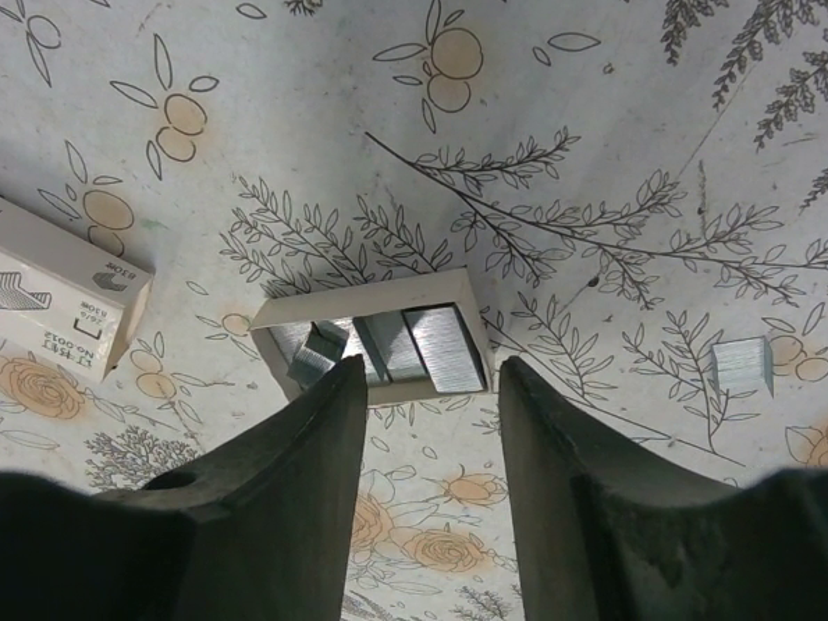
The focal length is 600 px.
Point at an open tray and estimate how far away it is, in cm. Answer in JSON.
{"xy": [375, 350], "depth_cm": 15.1}
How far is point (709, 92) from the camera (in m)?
0.114
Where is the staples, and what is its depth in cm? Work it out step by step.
Location: (741, 364)
Edges: (711, 366), (771, 366)
Apparent size = 771 - 711 = 60 px
Physical size ≈ 1.5 cm
Depth = focal length · physical size / apparent size = 600 · 1.5 / 60 = 15.0 cm
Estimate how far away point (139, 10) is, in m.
0.119
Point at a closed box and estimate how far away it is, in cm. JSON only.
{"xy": [21, 280], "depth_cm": 14.4}
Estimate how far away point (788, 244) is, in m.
0.130
